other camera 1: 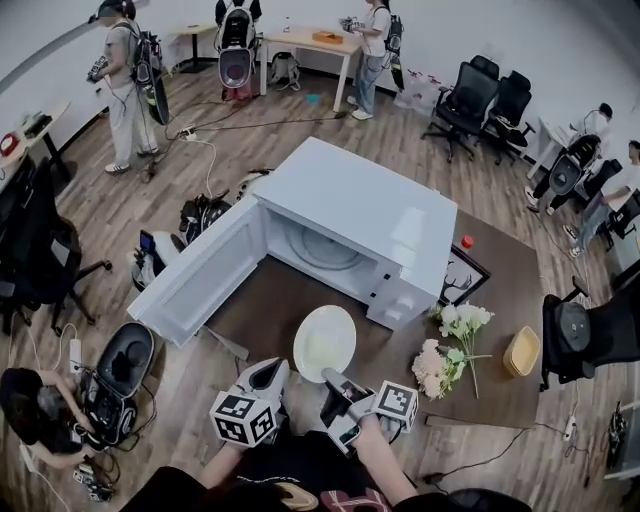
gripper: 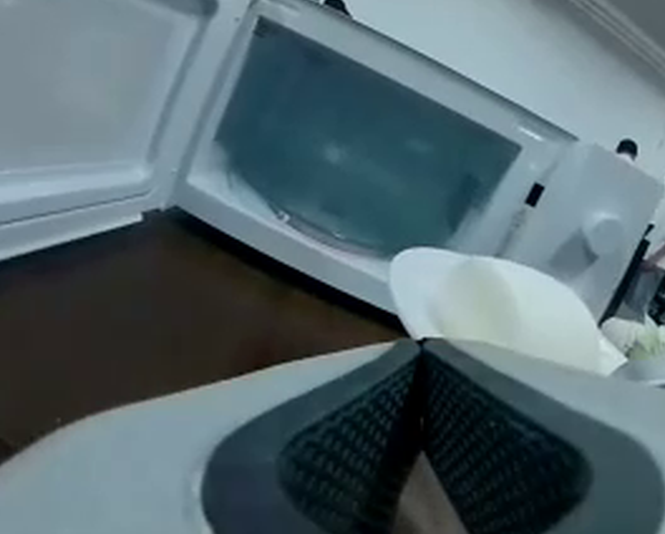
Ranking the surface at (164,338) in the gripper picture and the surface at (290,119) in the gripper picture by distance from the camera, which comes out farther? the surface at (290,119) in the gripper picture
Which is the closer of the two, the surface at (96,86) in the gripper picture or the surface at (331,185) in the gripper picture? the surface at (96,86) in the gripper picture
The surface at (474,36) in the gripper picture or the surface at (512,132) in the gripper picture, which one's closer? the surface at (512,132) in the gripper picture
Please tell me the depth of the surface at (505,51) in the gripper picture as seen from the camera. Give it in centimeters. 299.1 cm
